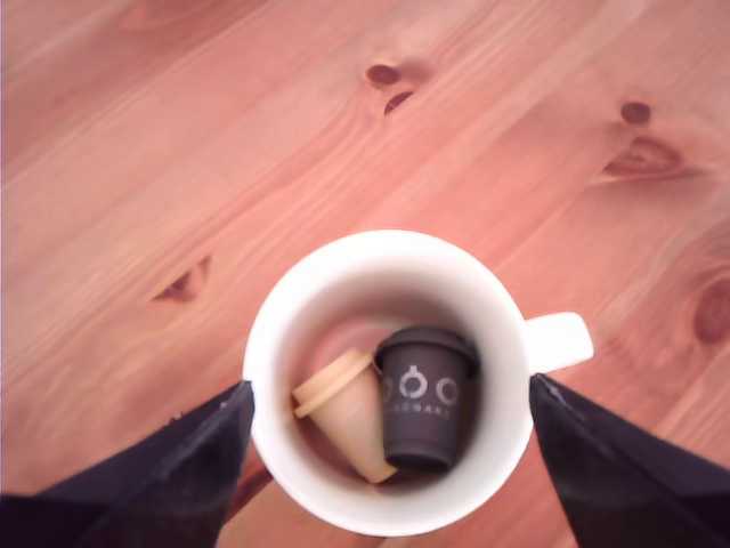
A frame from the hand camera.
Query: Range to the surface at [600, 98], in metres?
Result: The surface at [600, 98] sits about 0.265 metres away.
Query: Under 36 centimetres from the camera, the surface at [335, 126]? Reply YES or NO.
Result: YES
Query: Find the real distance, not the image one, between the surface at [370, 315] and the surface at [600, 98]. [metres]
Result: Close to 0.169 metres.
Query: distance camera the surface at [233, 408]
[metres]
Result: I'd estimate 0.113 metres.
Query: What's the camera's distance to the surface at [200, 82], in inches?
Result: Close to 10.4 inches.
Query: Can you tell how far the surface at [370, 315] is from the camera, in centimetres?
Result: 20.8 centimetres.
